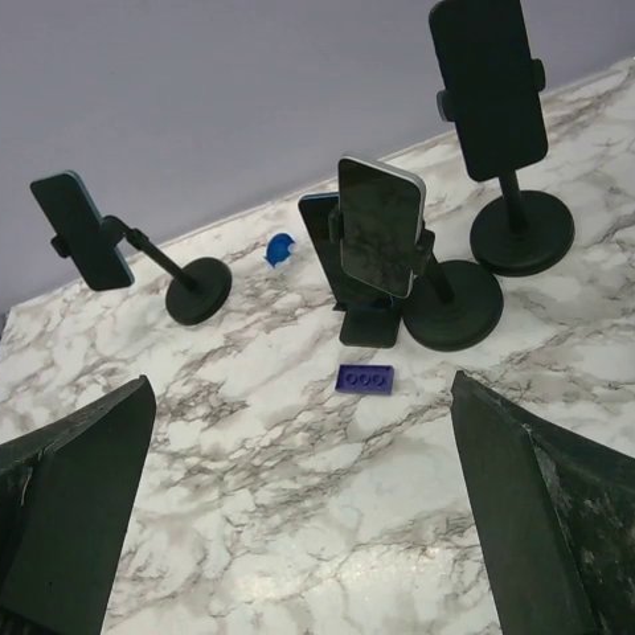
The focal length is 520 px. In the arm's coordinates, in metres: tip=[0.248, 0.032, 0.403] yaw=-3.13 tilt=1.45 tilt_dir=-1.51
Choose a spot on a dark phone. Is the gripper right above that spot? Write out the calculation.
Dark phone: pixel (482, 45)
Going straight down, the gripper lands at: (506, 559)
Offset right in the picture ≈ 0.086 m (measured parallel to the ground, though from here the point appears left of the landing spot)
Offset up in the picture ≈ 0.339 m
Picture right, in the arm's axes = (cos(yaw), sin(yaw)) = (cos(-3.13), sin(-3.13)) = (-1.000, -0.012)
Picture up, in the arm's axes = (-sin(yaw), cos(yaw)) = (0.012, -1.000)
Move = offset right · picture right + offset up · picture up = 0.086 · (-1.000, -0.012) + 0.339 · (0.012, -1.000) = (-0.082, -0.340) m
Target = tip + move = (0.248, 0.032) + (-0.082, -0.340) = (0.166, -0.308) m
Length of the move = √((-0.082)² + (-0.340)²) = 0.350 m
Lined up (within 0.02 m)? 0.350 ≥ 0.02, so no
